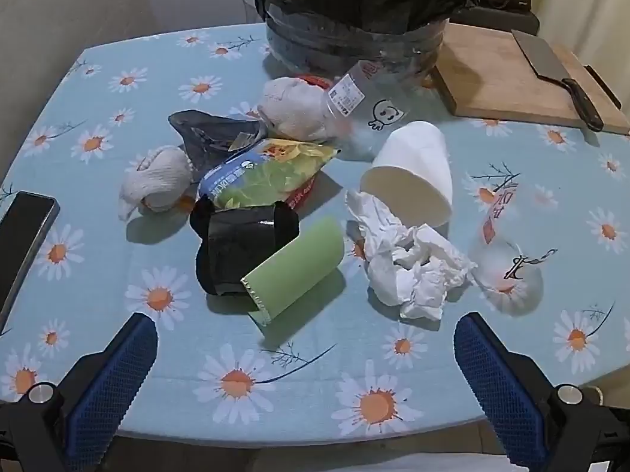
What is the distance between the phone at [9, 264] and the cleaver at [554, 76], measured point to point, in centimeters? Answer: roughly 78.0 centimeters
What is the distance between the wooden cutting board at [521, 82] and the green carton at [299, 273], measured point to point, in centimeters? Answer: roughly 45.3 centimeters
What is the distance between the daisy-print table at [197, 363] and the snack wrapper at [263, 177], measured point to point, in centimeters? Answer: roughly 16.5 centimeters
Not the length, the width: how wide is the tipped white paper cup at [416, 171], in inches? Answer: Roughly 3.0 inches.
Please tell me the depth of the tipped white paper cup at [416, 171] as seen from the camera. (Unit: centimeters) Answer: The tipped white paper cup at [416, 171] sits about 29.7 centimeters away.
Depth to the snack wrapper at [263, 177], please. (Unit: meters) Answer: That's 0.318 meters.
